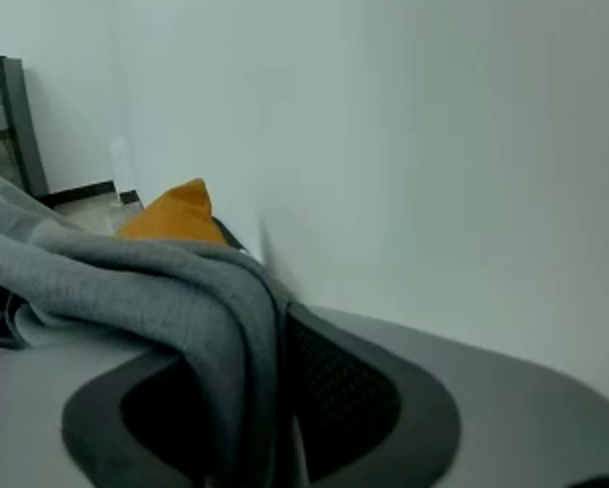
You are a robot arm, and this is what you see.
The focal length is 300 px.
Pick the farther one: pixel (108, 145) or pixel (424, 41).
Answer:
Pixel (108, 145)
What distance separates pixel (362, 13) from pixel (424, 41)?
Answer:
6.4 cm
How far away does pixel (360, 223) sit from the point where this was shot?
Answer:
29.9 cm
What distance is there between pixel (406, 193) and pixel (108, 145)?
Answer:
211.1 cm
